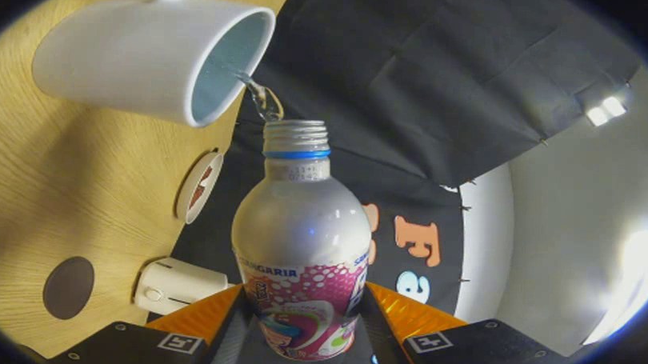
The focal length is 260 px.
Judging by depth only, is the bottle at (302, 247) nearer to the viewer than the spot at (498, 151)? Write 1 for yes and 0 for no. 1
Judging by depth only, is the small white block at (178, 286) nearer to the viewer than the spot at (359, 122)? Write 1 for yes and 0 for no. 1
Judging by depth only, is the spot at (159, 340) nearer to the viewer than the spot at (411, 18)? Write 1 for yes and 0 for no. 1
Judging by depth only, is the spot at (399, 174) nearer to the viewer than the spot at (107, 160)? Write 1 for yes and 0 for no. 0
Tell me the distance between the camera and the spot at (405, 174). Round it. 114 cm
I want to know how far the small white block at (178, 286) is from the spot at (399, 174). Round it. 98 cm
